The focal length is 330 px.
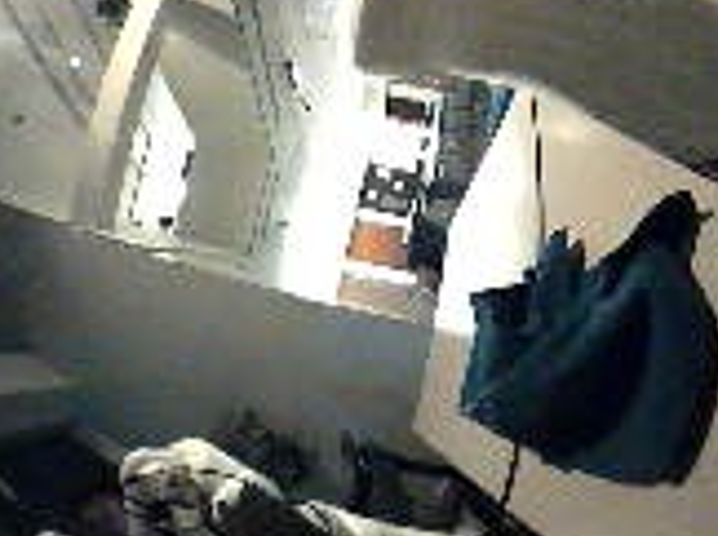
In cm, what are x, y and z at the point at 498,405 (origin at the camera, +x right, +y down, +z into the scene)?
(12.5, 12.3, 27.7)

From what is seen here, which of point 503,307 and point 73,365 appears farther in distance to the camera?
point 73,365

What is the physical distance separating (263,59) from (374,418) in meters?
3.444

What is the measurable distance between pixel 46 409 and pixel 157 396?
1.097 m

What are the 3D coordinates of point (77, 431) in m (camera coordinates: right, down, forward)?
(-2.451, 1.517, 2.185)

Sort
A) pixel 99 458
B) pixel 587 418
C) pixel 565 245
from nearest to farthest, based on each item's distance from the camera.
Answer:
1. pixel 587 418
2. pixel 565 245
3. pixel 99 458

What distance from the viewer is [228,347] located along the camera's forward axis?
218.7 cm

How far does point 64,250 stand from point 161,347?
4.073 feet

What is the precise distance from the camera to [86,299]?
2.179m

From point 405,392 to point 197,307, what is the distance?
1543 mm

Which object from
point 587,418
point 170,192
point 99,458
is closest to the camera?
point 587,418

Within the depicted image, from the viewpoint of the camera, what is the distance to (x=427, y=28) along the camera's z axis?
0.058 meters

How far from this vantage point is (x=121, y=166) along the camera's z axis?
2256mm

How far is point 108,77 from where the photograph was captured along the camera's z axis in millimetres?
2069

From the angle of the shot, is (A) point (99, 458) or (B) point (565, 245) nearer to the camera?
(B) point (565, 245)

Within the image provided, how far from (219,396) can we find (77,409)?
1494 millimetres

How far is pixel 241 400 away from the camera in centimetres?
219.6

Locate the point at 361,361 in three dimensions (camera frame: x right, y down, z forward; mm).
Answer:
(19, 618, 2186)

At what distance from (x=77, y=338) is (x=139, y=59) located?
7.855 ft

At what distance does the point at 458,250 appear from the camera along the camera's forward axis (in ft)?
3.867

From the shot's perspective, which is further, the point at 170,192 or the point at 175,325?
the point at 170,192

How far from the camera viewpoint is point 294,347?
218.6cm

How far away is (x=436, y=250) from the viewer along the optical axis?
8.259ft
